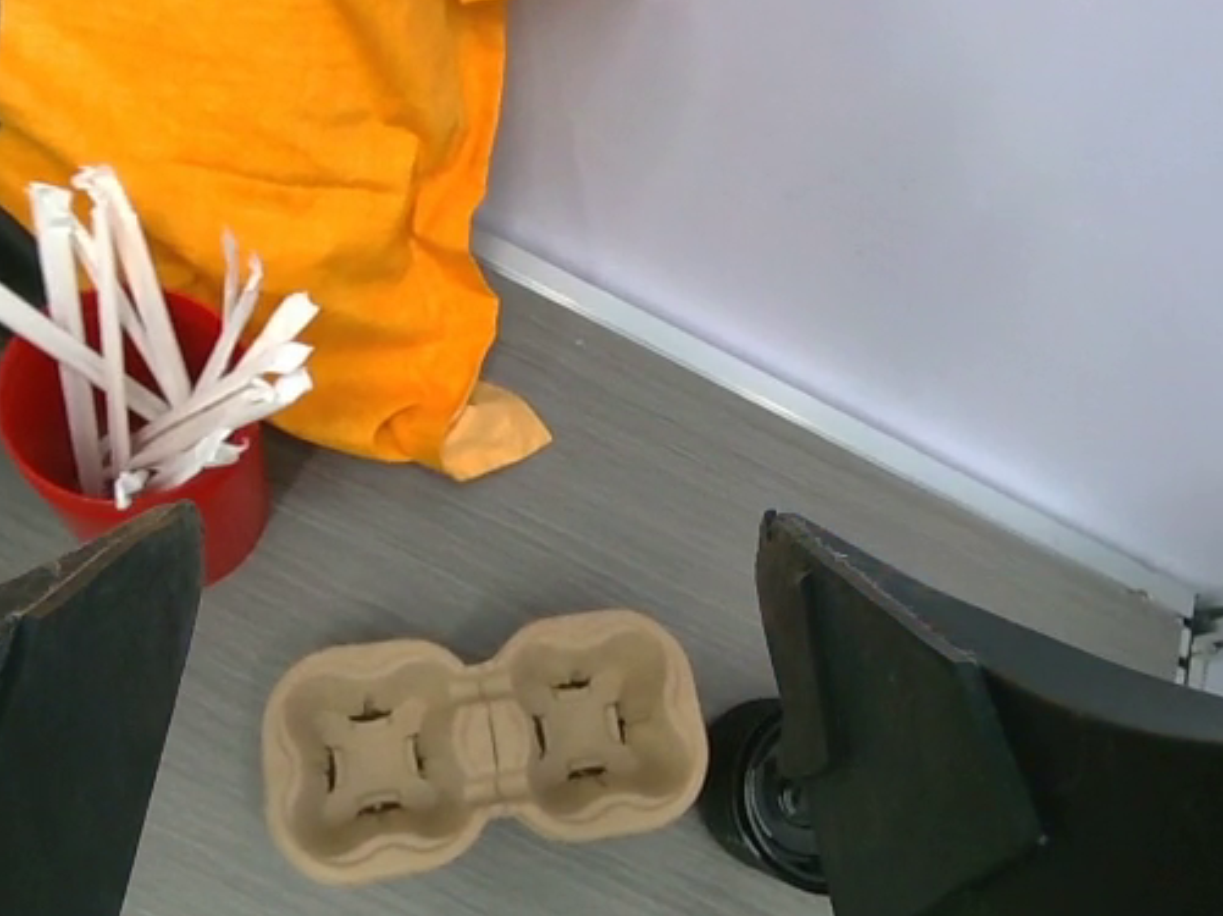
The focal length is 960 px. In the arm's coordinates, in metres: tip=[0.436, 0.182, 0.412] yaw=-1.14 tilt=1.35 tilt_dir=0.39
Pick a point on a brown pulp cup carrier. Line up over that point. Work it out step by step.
Brown pulp cup carrier: at (399, 748)
Where the gripper would land: (360, 785)
Offset right in the image ≈ 0.018 m
Offset up in the image ≈ 0.018 m
Image right, in the arm's axes = (cos(yaw), sin(yaw)) = (cos(-1.14), sin(-1.14)) = (0.418, -0.909)
Image up, in the arm's axes = (-sin(yaw), cos(yaw)) = (0.909, 0.418)
Move = offset right × image right + offset up × image up = 0.018 × (0.418, -0.909) + 0.018 × (0.909, 0.418) = (0.024, -0.009) m
Goal = tip + move = (0.436, 0.182) + (0.024, -0.009) = (0.460, 0.173) m
Length of the move = √(0.024² + (-0.009)²) = 0.026 m
Lined up to begin with (within 0.02 m)? 0.026 ≥ 0.02, so no
